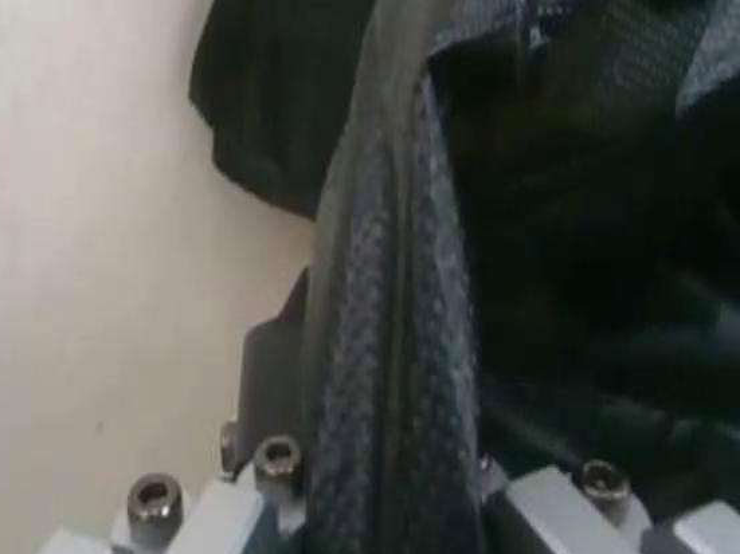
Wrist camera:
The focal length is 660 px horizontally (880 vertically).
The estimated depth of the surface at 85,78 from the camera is 0.304 m.
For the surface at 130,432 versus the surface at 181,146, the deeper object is the surface at 130,432.
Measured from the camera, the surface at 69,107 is 0.308 m away.
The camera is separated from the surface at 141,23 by 0.300 m.
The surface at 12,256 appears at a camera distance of 0.333 m.
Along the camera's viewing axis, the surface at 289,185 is 0.328 m out.
